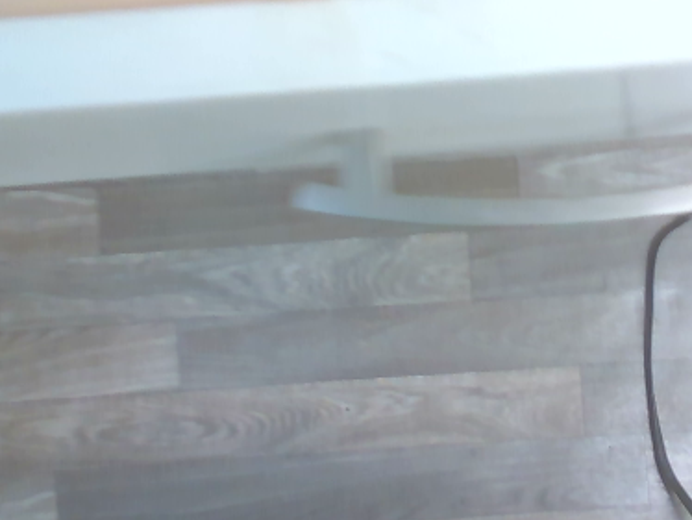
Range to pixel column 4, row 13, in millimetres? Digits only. 233
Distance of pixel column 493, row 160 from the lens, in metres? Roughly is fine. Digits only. 1.03
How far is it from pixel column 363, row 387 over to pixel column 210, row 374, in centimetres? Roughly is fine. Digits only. 14
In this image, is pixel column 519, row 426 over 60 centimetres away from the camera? Yes
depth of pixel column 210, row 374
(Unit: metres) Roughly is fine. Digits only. 1.05
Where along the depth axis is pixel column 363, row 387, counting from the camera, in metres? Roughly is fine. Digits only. 1.04
